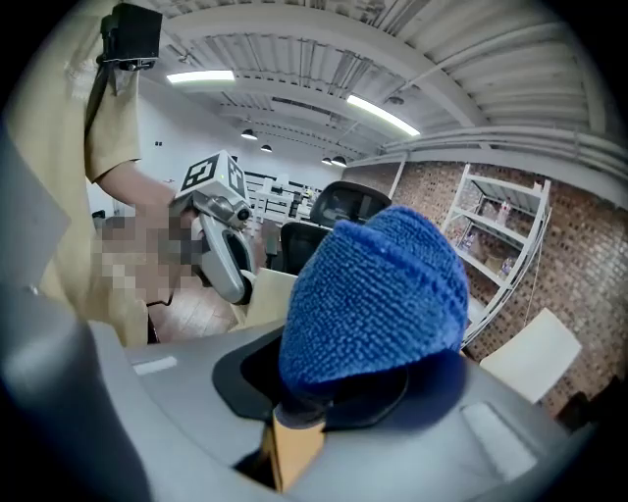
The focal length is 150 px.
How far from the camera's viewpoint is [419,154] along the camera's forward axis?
2593mm

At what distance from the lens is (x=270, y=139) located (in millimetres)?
4496

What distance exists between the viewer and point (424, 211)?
8.083 ft

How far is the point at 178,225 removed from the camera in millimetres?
139

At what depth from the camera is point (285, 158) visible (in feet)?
15.617

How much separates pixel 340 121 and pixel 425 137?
202.7cm

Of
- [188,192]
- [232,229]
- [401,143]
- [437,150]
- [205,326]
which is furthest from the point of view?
[401,143]

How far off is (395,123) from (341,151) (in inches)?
140.35

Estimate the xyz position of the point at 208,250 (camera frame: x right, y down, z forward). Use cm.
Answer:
(-11.4, 0.6, 13.9)

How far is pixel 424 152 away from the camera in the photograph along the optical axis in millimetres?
2451

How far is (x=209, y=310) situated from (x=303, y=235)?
106.7 centimetres

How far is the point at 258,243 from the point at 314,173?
384.8 centimetres

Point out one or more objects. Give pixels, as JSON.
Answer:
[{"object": "blue cloth", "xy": [378, 294]}]

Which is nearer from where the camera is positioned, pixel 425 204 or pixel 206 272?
pixel 206 272

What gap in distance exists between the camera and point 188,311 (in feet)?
2.990

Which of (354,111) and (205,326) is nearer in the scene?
(205,326)

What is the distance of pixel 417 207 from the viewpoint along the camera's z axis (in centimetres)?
263.9

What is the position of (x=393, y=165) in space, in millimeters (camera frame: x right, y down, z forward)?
(2165, -2185, 3477)
